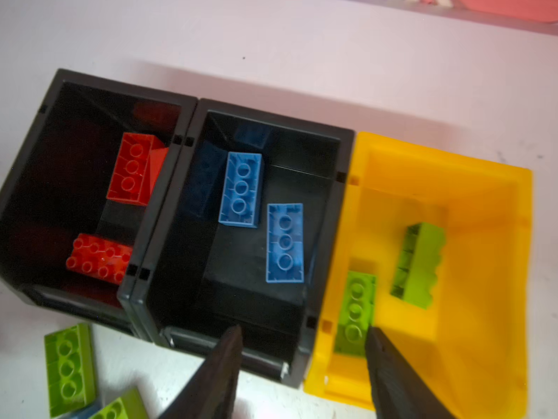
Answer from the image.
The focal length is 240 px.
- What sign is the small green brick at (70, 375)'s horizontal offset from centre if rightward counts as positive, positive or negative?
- negative
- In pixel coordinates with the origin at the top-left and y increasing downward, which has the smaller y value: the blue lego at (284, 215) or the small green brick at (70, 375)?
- the blue lego
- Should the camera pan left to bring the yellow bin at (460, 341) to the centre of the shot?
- no
